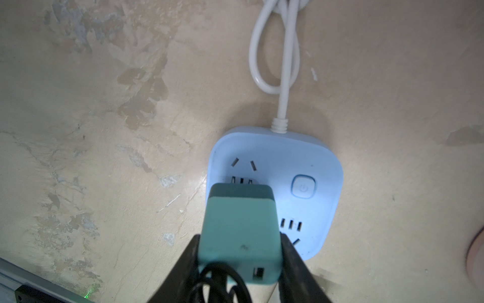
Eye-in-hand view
Dragging the blue power strip to the right in the image: away from the centre or toward the centre?

away from the centre

Does nudging the blue power strip toward the right edge of the picture mean closing in on the teal plug sideways?

no

Which of the blue power strip or the teal plug leaves more empty space between itself and the top of the image?

the teal plug

